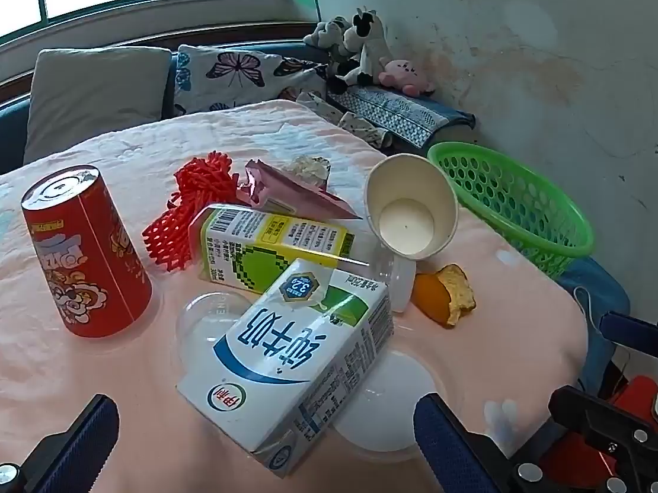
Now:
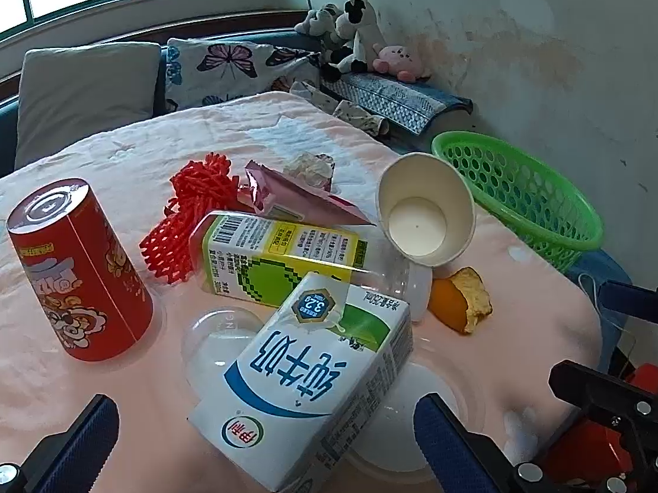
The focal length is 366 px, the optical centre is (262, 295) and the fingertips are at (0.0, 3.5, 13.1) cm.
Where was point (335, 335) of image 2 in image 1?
[317, 312]
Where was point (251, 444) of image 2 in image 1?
[234, 408]
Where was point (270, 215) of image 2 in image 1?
[265, 208]
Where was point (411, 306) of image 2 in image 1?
[391, 290]
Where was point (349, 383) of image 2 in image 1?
[327, 353]
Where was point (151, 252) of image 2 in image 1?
[153, 240]
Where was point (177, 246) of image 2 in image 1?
[177, 237]
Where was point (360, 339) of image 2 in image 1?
[340, 315]
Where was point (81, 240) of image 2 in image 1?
[89, 219]
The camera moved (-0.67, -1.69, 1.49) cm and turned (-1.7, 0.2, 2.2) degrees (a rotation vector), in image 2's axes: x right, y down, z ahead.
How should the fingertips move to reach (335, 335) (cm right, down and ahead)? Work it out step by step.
In image 1: (317, 312)
Lens distortion: small
With the camera's turn undone = (317, 312) rotated by (1.7, -0.2, -2.2) degrees = (316, 299)
Disparity in y = 299 − 335 = -36 px
Pixels from centre = 299 − 295 = 4 px
Depth = (focal length × move down − pixels from centre × move ahead) / disparity = (366 × (-1.69) − 4 × 1.49) / (-36) = (-618.54 − 5.96) / (-36) = -624.5 / (-36) = 17.3 cm
Right of the camera = (x − centre x) × depth / focal length = (335 − 262) × 17.3 / 366 = 3.5 cm
Down from the camera = (y − centre y) × depth / focal length = (335 − 295) × 17.3 / 366 = 1.9 cm
From the fingertips = (right, down, depth) − fingertips = (3.5, 1.9, 17.3) − (0.0, 3.5, 13.1) = (3.5, -1.6, 4.2) cm
Between the fingers? no
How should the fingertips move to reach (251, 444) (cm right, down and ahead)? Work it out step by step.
In image 1: (234, 408)
Lens distortion: too large to triangulate
Estimated depth ≈ 14.8 cm
Right of the camera ≈ -0.5 cm
Down from the camera ≈ 6.4 cm
From the fingertips = (right, down, depth) − fingertips = (-0.5, 6.4, 14.8) − (0.0, 3.5, 13.1) = (-0.5, 2.9, 1.7) cm
Between the fingers? no
